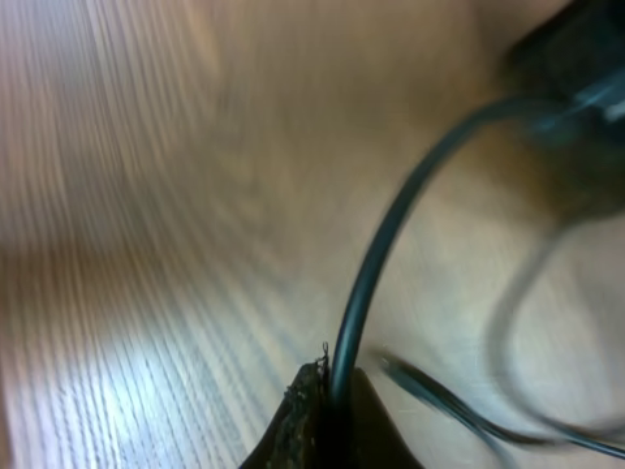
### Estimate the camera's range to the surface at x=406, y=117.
290mm

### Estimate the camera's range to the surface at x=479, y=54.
293mm

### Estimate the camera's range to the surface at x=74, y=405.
278mm

